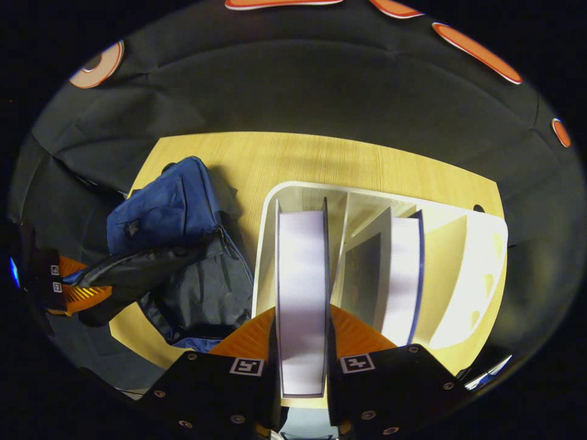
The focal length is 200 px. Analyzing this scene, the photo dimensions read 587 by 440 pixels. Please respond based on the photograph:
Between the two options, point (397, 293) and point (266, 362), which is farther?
point (397, 293)

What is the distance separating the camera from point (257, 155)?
0.43 m

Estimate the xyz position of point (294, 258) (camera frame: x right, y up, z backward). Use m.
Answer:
(0.001, -0.028, -0.126)

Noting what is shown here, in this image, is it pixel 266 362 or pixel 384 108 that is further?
pixel 384 108

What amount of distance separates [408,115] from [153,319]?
0.69 meters

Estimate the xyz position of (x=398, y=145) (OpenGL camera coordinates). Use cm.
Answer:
(24.9, 20.2, -38.5)

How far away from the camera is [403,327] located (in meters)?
0.11

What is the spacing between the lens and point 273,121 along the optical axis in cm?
37.2

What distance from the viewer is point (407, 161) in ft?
1.30

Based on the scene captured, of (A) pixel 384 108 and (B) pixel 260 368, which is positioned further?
(A) pixel 384 108

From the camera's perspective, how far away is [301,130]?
0.40 metres

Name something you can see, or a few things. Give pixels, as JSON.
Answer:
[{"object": "white plastic bookshelf", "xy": [476, 256]}]

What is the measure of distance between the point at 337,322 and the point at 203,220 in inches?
11.11

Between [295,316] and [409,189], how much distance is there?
403 mm

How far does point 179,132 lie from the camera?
40.0 centimetres

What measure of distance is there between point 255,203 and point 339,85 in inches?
11.86

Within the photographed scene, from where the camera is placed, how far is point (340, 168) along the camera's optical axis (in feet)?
1.32

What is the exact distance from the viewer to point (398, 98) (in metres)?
0.23
